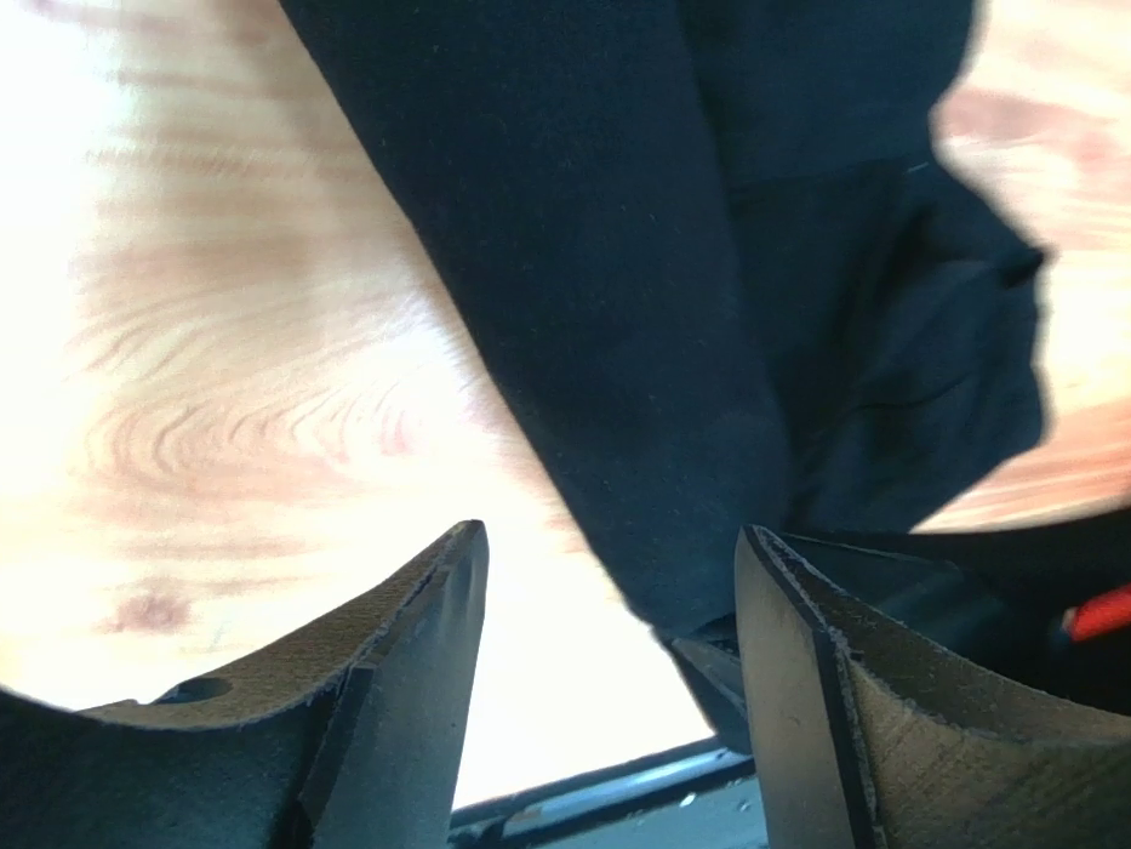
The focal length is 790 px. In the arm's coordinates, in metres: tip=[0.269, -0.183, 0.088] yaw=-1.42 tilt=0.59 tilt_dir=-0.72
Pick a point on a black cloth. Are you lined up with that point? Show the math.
Black cloth: pixel (686, 347)
Where the gripper would land: (477, 385)
Gap right in the picture ≈ 0.041 m
Gap up in the picture ≈ 0.017 m
Picture right, in the arm's axes = (cos(yaw), sin(yaw)) = (cos(-1.42), sin(-1.42)) = (0.150, -0.989)
Picture up, in the arm's axes = (-sin(yaw), cos(yaw)) = (0.989, 0.150)
Move = gap right · picture right + gap up · picture up = 0.041 · (0.150, -0.989) + 0.017 · (0.989, 0.150) = (0.023, -0.038) m
Goal = tip + move = (0.269, -0.183) + (0.023, -0.038) = (0.292, -0.221) m
Length of the move = √(0.023² + (-0.038)²) = 0.044 m
Lined up (within 0.02 m)? 0.044 ≥ 0.02, so no
